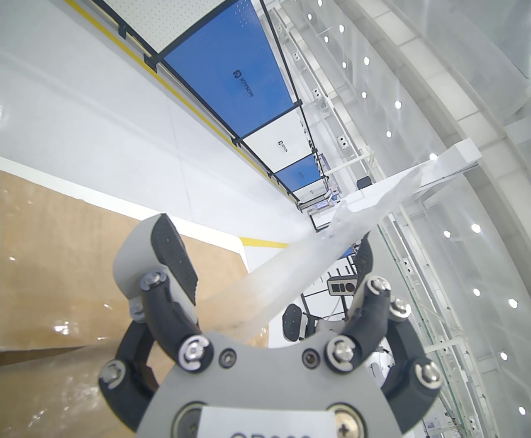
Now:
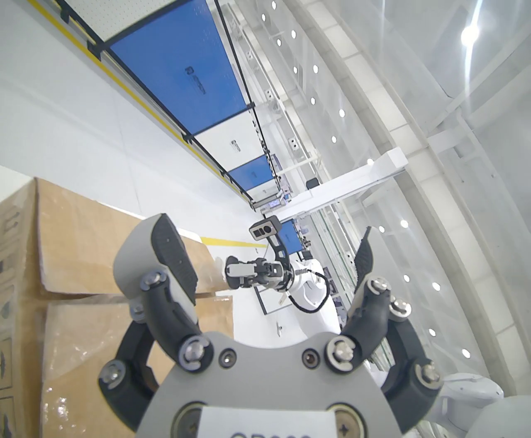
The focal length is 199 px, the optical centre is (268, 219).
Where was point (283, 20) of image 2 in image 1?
[330, 16]
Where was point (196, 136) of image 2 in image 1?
[244, 139]
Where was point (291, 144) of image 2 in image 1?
[339, 143]
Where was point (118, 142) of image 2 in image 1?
[172, 147]
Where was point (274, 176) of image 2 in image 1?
[322, 176]
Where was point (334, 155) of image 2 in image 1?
[390, 151]
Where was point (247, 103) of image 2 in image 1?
[294, 101]
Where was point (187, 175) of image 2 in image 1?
[235, 177]
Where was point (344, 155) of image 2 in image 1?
[401, 151]
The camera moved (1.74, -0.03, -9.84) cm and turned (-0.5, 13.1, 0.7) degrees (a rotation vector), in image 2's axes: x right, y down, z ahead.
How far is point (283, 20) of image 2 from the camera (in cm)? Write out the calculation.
Same point in image 1: (330, 16)
Lens distortion: too large to triangulate
Estimated depth ≈ 610.6 cm
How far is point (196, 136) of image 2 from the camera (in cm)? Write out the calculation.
Same point in image 1: (244, 139)
Lens distortion: small
With the camera's turn undone = (244, 139) rotated by (0.5, -13.1, -0.7) degrees = (194, 133)
Shift in y = 133 - 136 = -3 px, too small to triangulate
Estimated depth ≈ 287.9 cm
